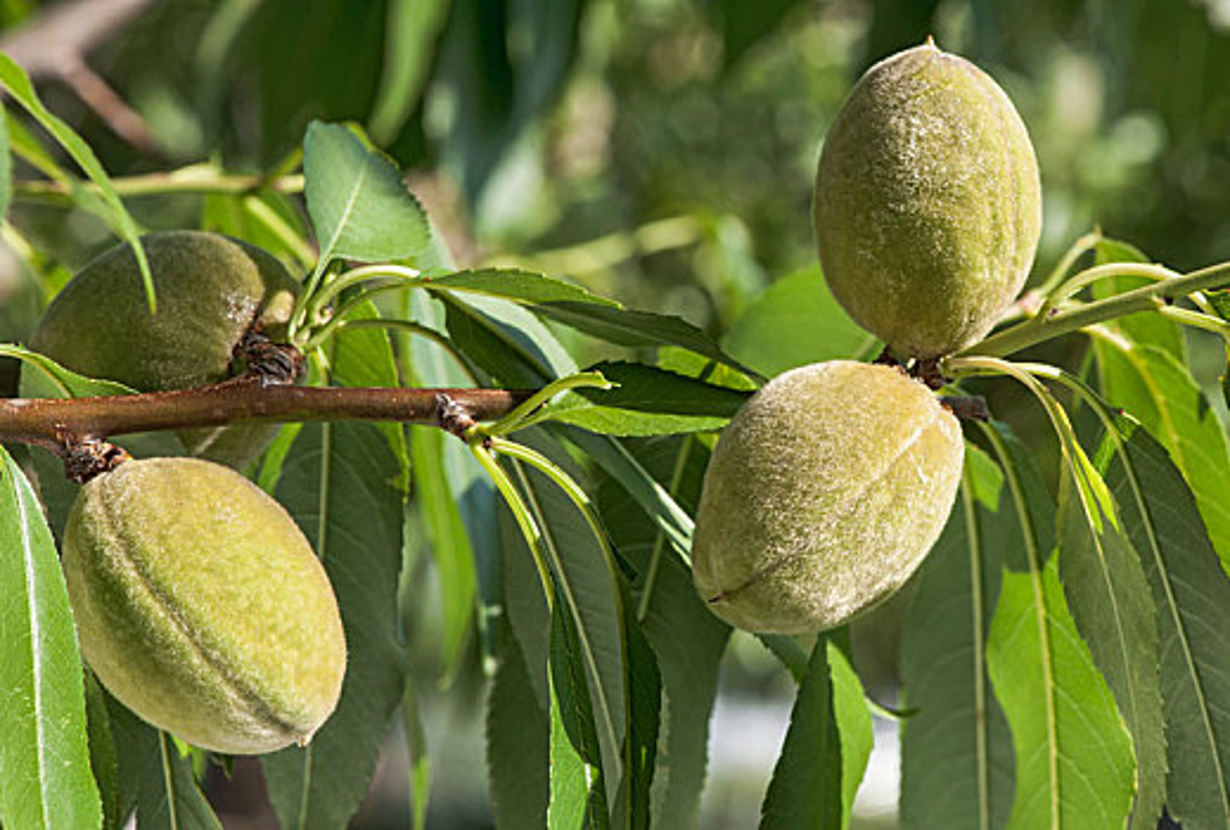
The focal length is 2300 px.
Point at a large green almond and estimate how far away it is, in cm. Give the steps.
Pixel: (927, 202)
Edges: (925, 356), (927, 43)
Size in the image = √((927 − 925)² + (356 − 43)²) = 313 px
True size ≈ 3.6 cm
Depth = focal length × true size / size in the image = 2300 × 3.6 / 313 = 26.5 cm
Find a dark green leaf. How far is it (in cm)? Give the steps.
Pixel: (636, 328)
Edges: (534, 307), (747, 371)
Size in the image = √((747 − 534)² + (371 − 307)²) = 222 px
True size ≈ 2.7 cm
Depth = focal length × true size / size in the image = 2300 × 2.7 / 222 = 28.0 cm
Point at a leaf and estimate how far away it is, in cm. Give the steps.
Pixel: (584, 608)
Edges: (532, 432), (612, 797)
Size in the image = √((612 − 532)² + (797 − 432)²) = 374 px
True size ≈ 4.8 cm
Depth = focal length × true size / size in the image = 2300 × 4.8 / 374 = 29.5 cm
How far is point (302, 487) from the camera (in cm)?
32.3
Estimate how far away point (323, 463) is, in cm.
32.4
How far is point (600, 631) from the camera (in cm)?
29.7
